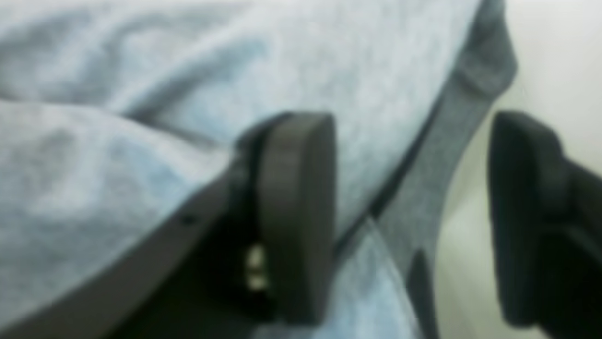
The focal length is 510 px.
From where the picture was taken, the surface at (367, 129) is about 14.0 centimeters away.
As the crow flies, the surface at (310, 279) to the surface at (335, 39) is 8.5 centimeters.
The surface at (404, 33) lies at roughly 14.1 centimeters from the camera.
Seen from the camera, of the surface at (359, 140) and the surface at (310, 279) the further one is the surface at (359, 140).
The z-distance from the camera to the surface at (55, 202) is 18.1 centimeters.
